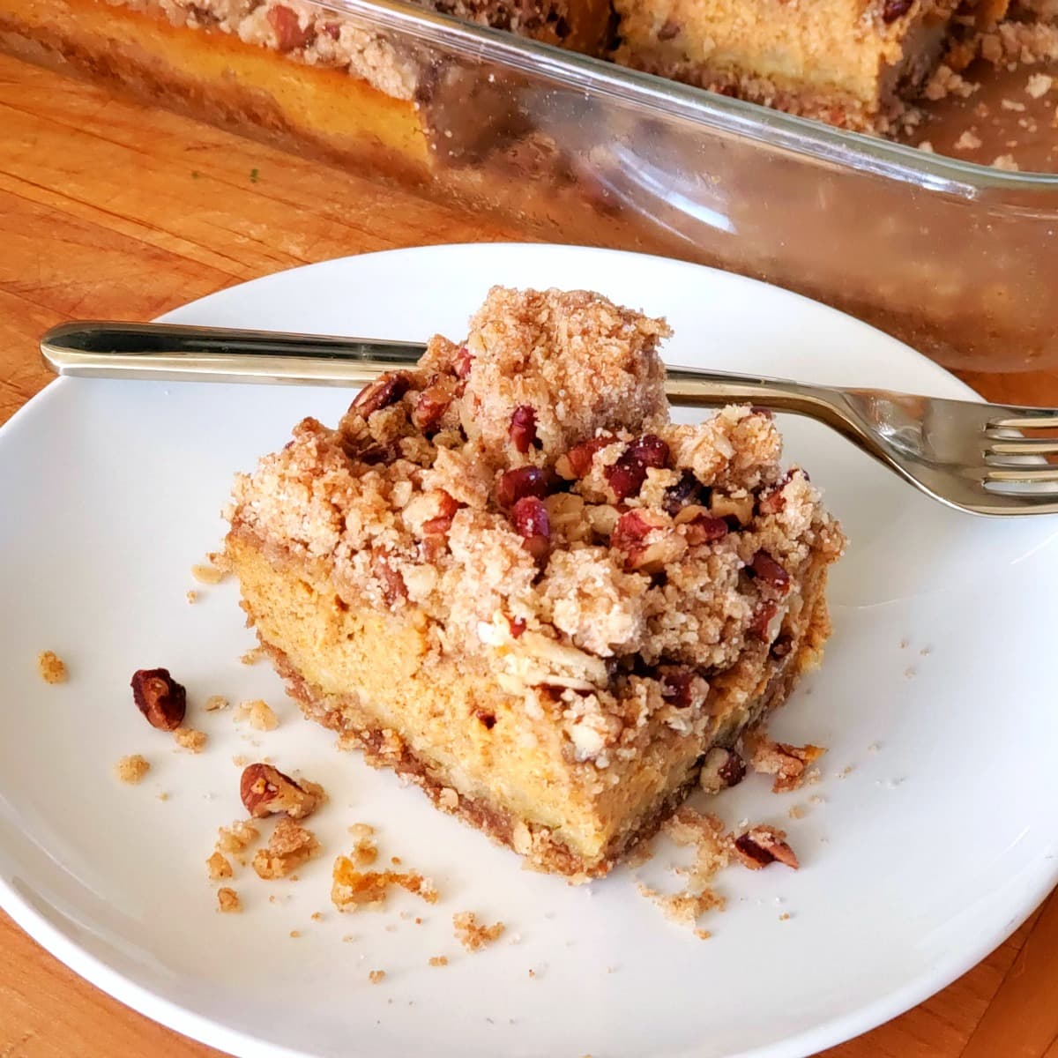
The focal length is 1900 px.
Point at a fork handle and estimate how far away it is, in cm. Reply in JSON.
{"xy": [345, 365], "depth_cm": 32.3}
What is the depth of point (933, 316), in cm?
37.7
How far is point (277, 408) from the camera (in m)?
0.333
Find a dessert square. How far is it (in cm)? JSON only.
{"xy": [539, 576], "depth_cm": 26.1}
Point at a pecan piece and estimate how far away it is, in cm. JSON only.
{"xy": [277, 793], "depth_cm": 27.6}
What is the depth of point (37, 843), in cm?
26.5
